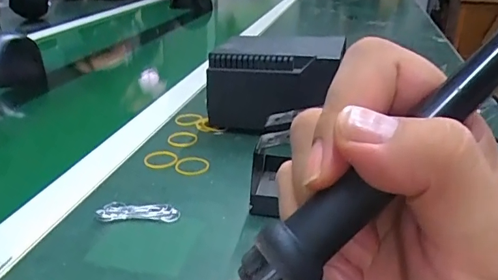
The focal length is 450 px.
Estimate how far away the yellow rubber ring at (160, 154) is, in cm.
43.6
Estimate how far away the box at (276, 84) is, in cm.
51.1
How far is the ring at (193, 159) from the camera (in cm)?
42.8
